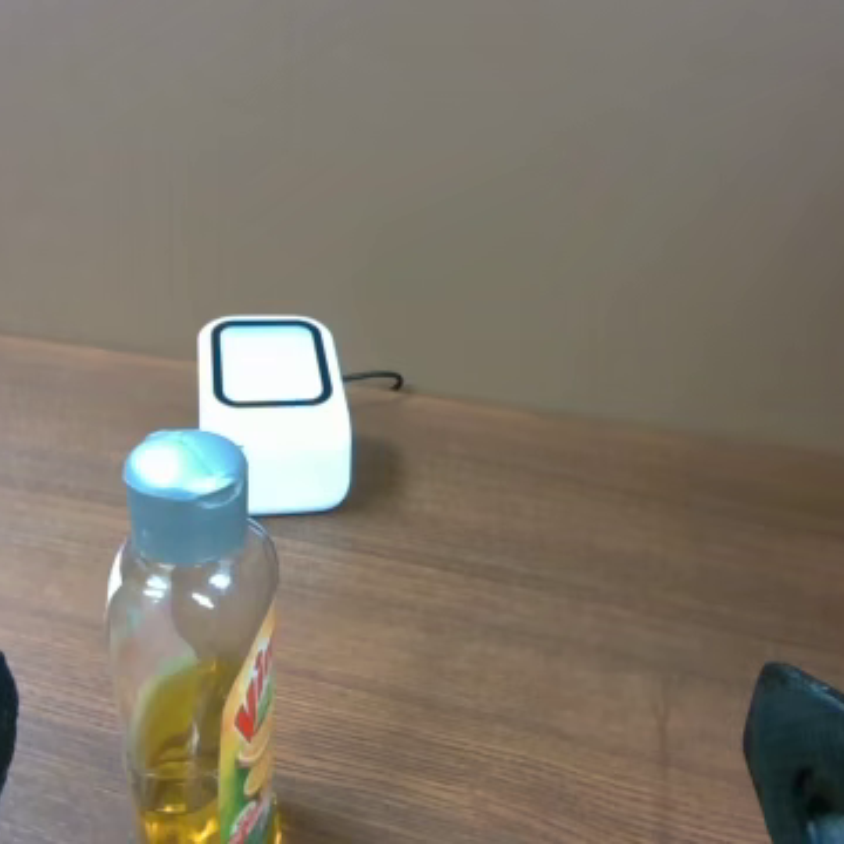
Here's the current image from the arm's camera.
the bottle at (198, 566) lateral displacement from the jaws (millimeters) = left: 47
the bottle ahead of fingertips along the gripper's pointing direction (millimeters) = 89
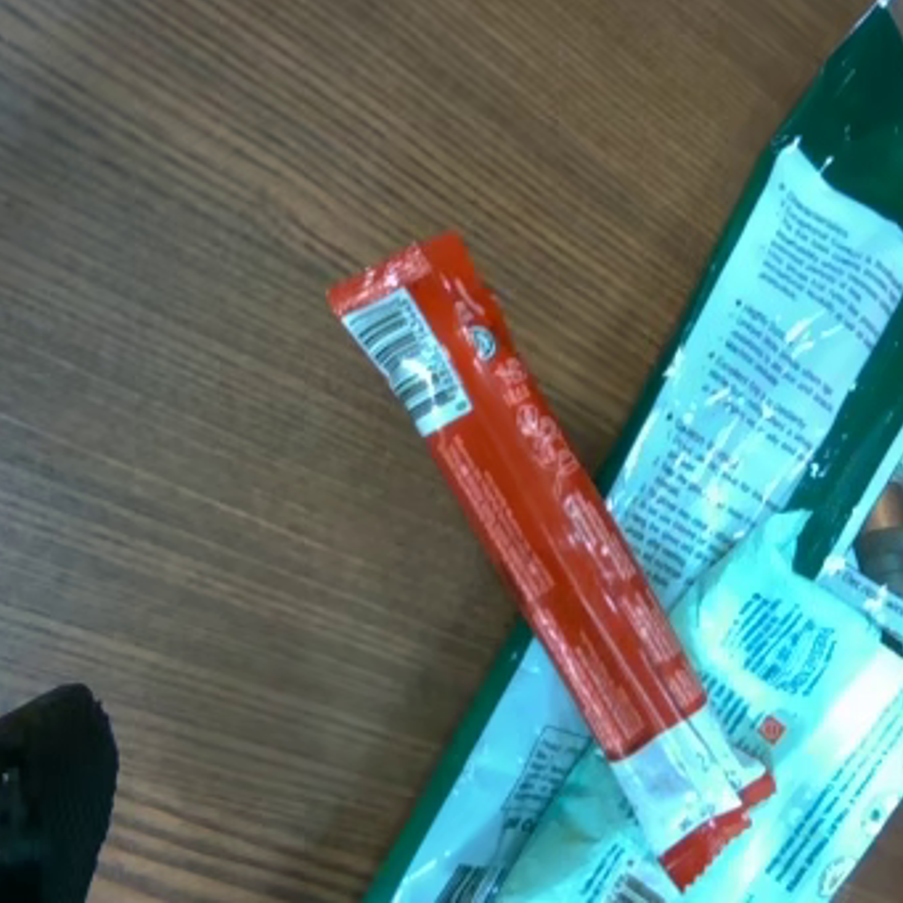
the thin red stick sachet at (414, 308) lateral displacement from the jaws (millimeters) = left: 32
the thin red stick sachet ahead of fingertips along the gripper's pointing direction (millimeters) = 111
